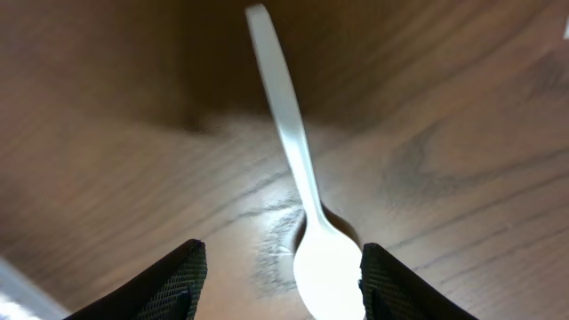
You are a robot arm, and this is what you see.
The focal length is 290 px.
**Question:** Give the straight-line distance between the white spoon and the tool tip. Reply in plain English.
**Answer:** The gap is 7 centimetres.

